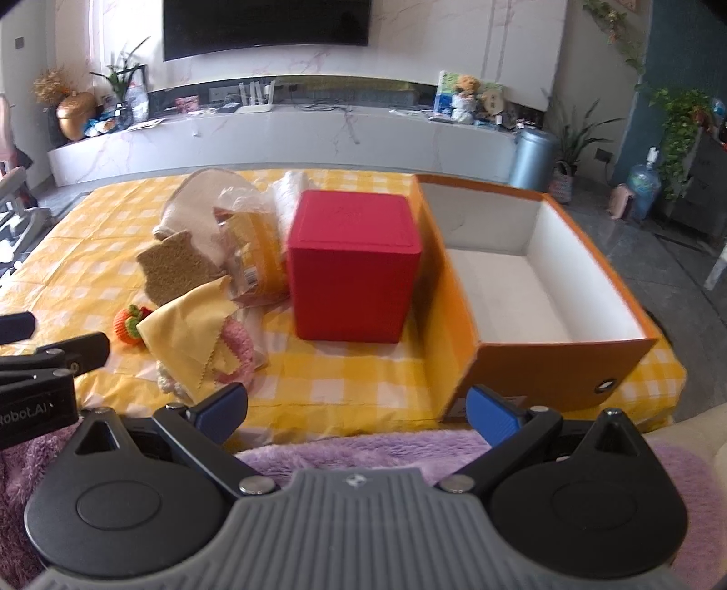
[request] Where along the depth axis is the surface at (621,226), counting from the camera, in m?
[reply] 1.69 meters
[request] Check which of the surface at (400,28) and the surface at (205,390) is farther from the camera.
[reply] the surface at (400,28)
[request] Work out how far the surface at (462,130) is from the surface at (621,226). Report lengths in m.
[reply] 1.23 meters
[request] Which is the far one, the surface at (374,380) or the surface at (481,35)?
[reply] the surface at (481,35)
